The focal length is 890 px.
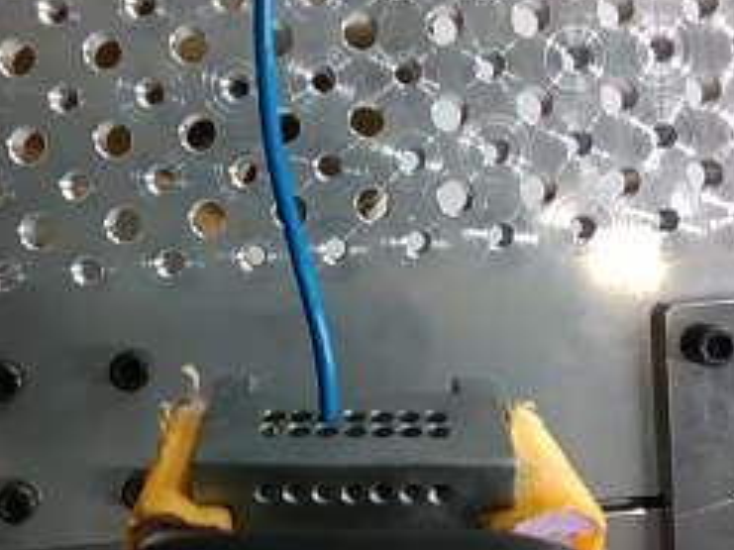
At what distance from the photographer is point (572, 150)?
0.218 m

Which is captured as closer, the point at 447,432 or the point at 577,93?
the point at 447,432

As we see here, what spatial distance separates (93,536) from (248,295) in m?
0.072

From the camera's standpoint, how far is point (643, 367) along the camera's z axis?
0.734ft

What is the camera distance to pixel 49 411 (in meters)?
0.215

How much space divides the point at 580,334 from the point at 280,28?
0.103m

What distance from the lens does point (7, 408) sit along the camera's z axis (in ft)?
0.704

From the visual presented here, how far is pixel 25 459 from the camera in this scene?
216 millimetres

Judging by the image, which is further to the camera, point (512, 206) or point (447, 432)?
point (512, 206)

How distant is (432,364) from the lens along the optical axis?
0.723 ft

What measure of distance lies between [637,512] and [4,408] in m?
0.159

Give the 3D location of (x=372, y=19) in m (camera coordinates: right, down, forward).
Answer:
(0.001, -0.060, 0.213)

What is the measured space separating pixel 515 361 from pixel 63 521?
0.389 ft

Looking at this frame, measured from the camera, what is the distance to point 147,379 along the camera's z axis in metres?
0.214

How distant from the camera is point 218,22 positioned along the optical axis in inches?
8.29

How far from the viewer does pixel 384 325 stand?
0.219 metres

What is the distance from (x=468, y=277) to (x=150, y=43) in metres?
0.093

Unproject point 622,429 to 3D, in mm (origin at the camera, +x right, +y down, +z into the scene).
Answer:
(64, 39, 225)

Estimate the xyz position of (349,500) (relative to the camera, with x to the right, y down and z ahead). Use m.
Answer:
(-0.002, 0.028, 0.111)

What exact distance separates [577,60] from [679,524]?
0.116 m
